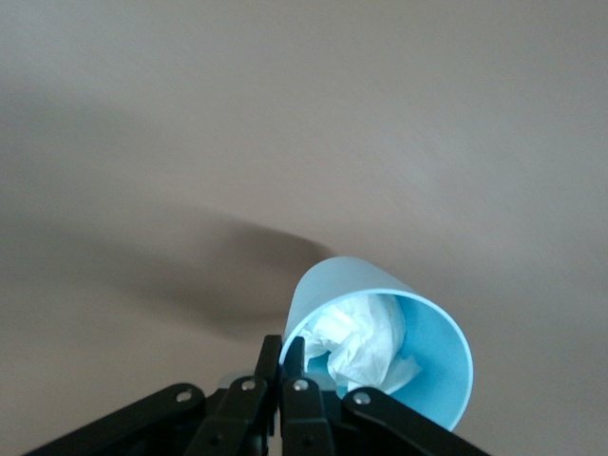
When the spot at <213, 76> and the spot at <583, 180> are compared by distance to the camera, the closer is the spot at <213, 76>.
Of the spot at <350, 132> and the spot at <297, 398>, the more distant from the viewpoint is the spot at <350, 132>.
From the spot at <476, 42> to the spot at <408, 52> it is 44 mm.
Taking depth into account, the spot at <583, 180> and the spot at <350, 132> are 175 mm apart.
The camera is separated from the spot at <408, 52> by 221 mm.
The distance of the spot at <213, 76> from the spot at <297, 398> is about 177 mm.
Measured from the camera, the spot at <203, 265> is 232 mm away.
